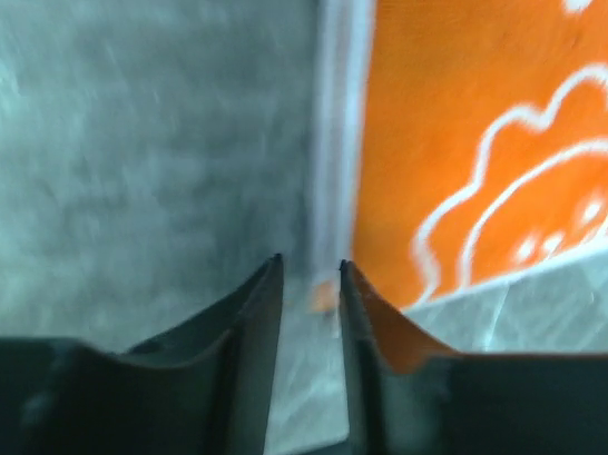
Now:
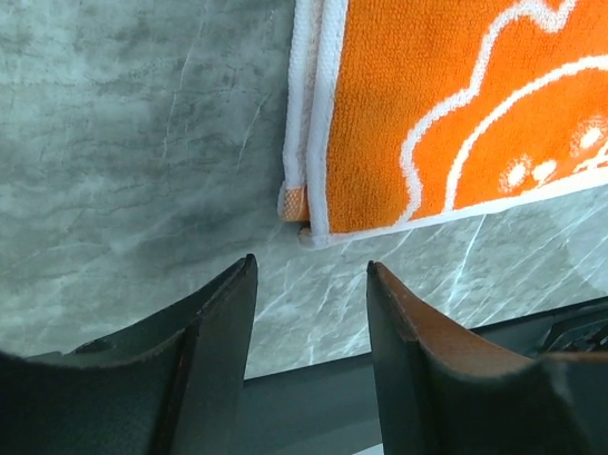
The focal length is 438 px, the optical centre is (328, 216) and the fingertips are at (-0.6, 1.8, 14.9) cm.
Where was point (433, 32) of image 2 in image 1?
[436, 145]
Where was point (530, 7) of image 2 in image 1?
[519, 113]
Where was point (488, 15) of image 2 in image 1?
[483, 124]
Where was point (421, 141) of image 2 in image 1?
[433, 231]
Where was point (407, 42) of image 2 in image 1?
[414, 155]
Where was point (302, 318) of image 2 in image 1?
[343, 395]
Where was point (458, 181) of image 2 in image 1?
[472, 261]
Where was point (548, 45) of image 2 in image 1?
[540, 140]
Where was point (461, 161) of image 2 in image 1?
[472, 244]
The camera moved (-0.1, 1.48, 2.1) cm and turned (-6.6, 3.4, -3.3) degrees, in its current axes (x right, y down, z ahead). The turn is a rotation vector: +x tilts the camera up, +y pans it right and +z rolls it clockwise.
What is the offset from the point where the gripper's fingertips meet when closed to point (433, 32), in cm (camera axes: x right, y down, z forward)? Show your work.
In image 1: (436, 145)
Lens distortion: small
With the camera's turn undone = (436, 145) rotated by (6.6, -3.4, 3.3) degrees = (416, 99)
Shift in y = 99 − 32 = 67 px
Pixels from centre = 99 − 216 = -117 px
Depth = (focal length × move down − pixels from centre × move ahead) ÷ shift = (438 × 1.48 − (-117) × 2.1) ÷ 67 = (648.24 − (-245.7)) ÷ 67 = 893.94 ÷ 67 = 13.3 cm
Right of the camera = (x − centre x) × depth ÷ focal length = (433 − 328) × 13.3 ÷ 438 = 3.2 cm
Down from the camera = (y − centre y) × depth ÷ focal length = (32 − 216) × 13.3 ÷ 438 = -5.6 cm
Offset = (right, down, depth) − fingertips = (3.2, -5.6, 13.3) − (-0.6, 1.8, 14.9) = (3.8, -7.4, -1.6) cm
Would closing now pinch that exact spot? no
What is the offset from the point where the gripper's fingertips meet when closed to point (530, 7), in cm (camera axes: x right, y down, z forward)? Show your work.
In image 1: (519, 113)
Lens distortion: small
With the camera's turn undone = (519, 113) rotated by (6.6, -3.4, 3.3) degrees = (502, 72)
Shift in y = 72 − 7 = 65 px
Pixels from centre = 72 − 216 = -144 px
Depth = (focal length × move down − pixels from centre × move ahead) ÷ shift = (438 × 1.48 − (-144) × 2.1) ÷ 65 = (648.24 − (-302.4)) ÷ 65 = 950.64 ÷ 65 = 14.6 cm
Right of the camera ≈ 6.9 cm
Down from the camera ≈ -7.1 cm
Offset = (right, down, depth) − fingertips = (6.9, -7.1, 14.6) − (-0.6, 1.8, 14.9) = (7.5, -8.9, -0.3) cm
Would closing now pinch that exact spot? no
